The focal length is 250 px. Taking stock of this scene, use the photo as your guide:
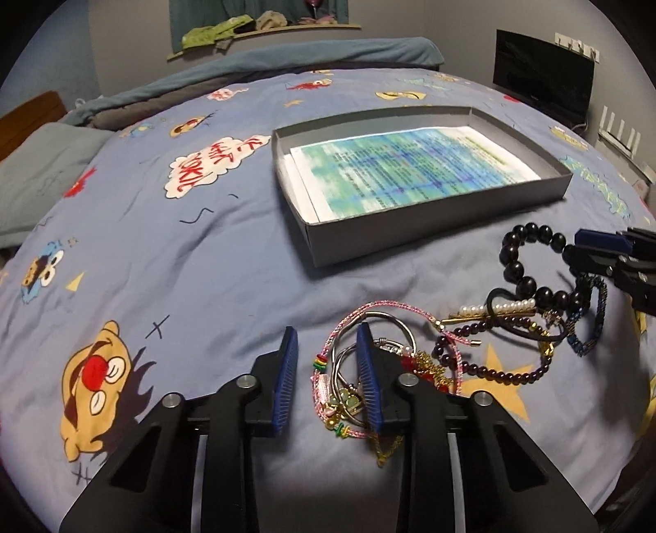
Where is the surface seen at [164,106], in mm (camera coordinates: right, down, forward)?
(-631, -637, 665)

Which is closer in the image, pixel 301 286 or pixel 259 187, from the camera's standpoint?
pixel 301 286

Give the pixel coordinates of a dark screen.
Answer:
[541, 74]

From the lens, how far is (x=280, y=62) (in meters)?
0.763

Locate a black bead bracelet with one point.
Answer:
[516,269]

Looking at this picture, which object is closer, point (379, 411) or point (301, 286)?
point (379, 411)

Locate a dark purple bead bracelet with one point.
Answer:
[502,376]

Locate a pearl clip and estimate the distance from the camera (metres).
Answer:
(505, 308), 0.124 metres

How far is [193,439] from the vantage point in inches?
2.42

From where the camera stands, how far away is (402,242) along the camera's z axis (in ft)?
0.524

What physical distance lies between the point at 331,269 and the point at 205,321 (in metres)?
0.085

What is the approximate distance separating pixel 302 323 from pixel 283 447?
0.222 feet

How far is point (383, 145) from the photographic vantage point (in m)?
0.264

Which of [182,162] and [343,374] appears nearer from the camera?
[343,374]

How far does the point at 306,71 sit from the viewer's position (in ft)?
2.636

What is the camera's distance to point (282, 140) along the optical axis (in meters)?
0.261

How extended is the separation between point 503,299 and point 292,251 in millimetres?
145

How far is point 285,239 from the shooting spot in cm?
18.3

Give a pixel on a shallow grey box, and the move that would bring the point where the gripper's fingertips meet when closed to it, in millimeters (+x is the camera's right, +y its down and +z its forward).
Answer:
(430,230), offset (69, -62, 28)

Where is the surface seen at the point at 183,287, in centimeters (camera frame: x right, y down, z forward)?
(-10.0, 1.1, 15.4)

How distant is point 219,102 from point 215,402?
29.65 inches

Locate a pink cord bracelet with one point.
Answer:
(394,305)

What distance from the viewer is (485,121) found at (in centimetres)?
26.2
